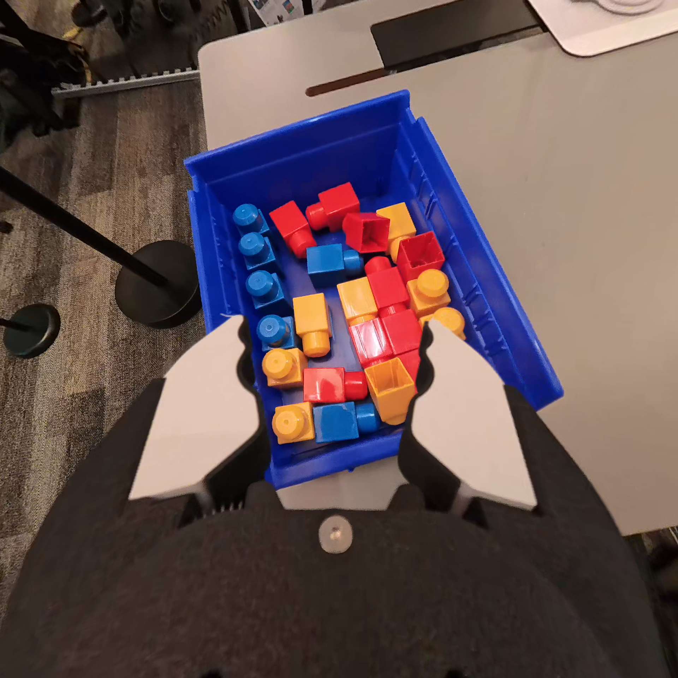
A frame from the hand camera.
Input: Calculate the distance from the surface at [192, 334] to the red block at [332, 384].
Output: Roughly 42.9 in.
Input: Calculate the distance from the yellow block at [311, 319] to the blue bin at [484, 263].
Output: Roughly 6.1 in.
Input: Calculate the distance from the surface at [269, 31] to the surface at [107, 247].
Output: Roughly 31.7 in.
